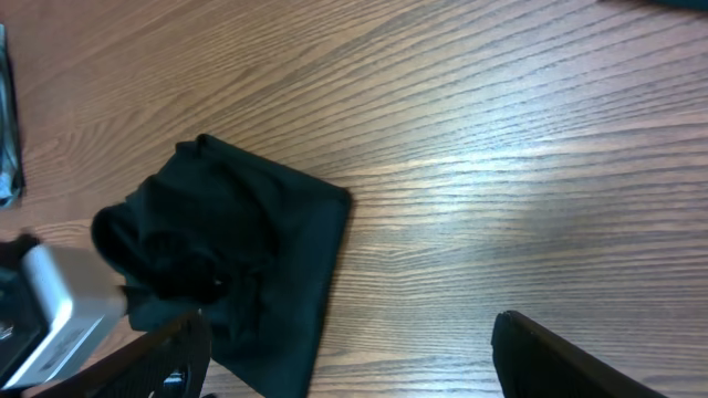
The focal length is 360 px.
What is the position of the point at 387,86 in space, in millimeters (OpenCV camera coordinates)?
(31, -92, 298)

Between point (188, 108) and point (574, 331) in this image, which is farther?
point (188, 108)

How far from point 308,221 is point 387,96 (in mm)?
131

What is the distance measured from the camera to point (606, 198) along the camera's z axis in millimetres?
237

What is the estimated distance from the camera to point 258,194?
342 mm

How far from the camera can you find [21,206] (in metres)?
0.58

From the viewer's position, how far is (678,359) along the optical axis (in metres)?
0.23

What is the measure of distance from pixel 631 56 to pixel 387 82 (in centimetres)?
16.4

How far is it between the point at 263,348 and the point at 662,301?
32.8cm

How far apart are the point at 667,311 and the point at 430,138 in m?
0.19

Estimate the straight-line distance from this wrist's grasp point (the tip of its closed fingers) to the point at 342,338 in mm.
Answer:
257

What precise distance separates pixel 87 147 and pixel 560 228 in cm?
56.6

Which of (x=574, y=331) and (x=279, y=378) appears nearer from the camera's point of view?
(x=574, y=331)

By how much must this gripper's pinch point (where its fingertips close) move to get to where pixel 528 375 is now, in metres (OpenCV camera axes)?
(0.039, 0.004, -0.017)

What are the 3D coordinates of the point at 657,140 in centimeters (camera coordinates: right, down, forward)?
(19.3, -3.6, 22.4)

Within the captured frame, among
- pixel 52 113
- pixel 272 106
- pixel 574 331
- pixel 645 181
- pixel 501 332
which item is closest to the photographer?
pixel 501 332

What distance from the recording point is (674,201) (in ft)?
0.73

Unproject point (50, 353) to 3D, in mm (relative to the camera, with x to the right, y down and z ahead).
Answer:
(-122, 63, 145)

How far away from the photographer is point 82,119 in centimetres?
48.8

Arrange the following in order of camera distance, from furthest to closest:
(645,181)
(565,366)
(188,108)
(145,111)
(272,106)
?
1. (145,111)
2. (188,108)
3. (272,106)
4. (645,181)
5. (565,366)

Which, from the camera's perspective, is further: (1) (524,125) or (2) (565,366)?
(1) (524,125)

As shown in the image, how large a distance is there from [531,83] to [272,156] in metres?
0.23

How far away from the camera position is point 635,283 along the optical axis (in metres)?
0.23

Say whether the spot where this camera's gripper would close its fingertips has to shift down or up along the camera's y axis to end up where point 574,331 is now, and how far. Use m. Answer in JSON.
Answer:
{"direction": "down", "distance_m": 0.059}

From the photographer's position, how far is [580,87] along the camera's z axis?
9.43 inches

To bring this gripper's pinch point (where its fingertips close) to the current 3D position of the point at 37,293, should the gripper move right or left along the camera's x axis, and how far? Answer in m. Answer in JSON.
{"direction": "left", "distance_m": 0.119}

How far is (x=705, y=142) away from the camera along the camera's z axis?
214mm
